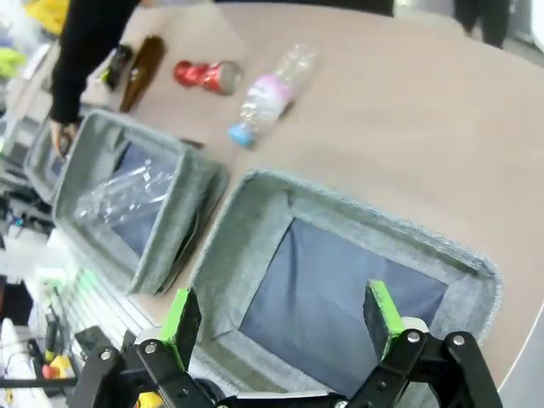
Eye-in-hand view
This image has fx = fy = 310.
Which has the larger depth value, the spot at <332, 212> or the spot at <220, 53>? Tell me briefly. The spot at <220, 53>, by depth.
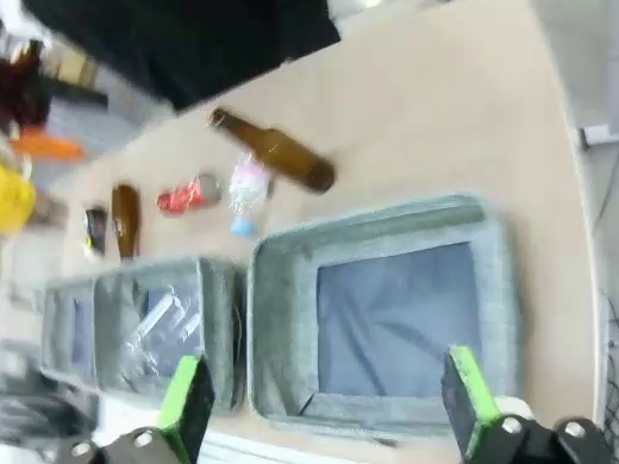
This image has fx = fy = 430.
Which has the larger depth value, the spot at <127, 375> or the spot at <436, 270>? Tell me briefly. The spot at <127, 375>, by depth.
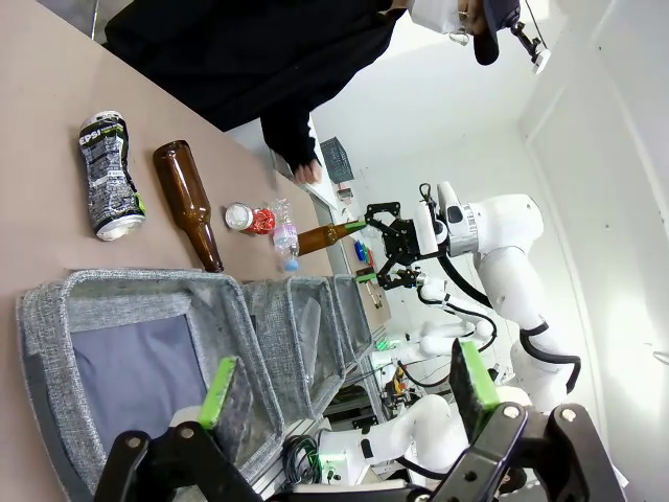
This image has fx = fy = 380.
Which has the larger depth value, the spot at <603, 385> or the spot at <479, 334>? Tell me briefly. The spot at <603, 385>, by depth.
